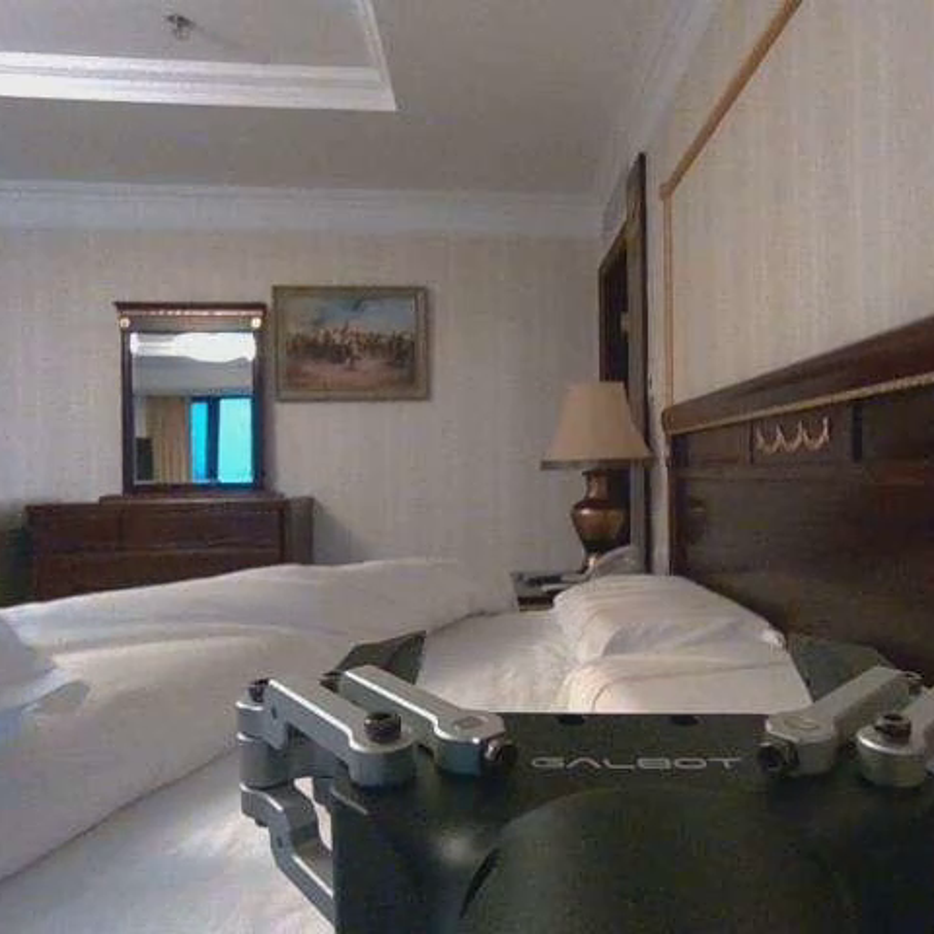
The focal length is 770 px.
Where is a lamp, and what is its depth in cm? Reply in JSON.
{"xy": [596, 438], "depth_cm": 274.0}
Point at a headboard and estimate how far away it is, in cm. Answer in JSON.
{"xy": [925, 495], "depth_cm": 105.8}
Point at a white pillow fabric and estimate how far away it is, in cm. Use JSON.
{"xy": [623, 613], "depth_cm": 165.6}
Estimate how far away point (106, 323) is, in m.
3.84
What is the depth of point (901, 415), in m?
1.11
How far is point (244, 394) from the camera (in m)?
3.90
